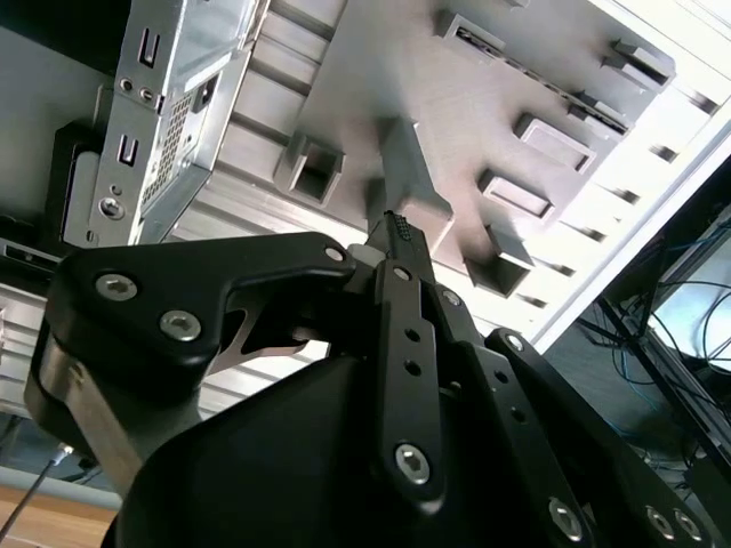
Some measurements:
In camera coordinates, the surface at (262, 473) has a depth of 0.06 metres.
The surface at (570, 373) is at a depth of 1.62 metres.
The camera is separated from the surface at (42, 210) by 0.19 metres.
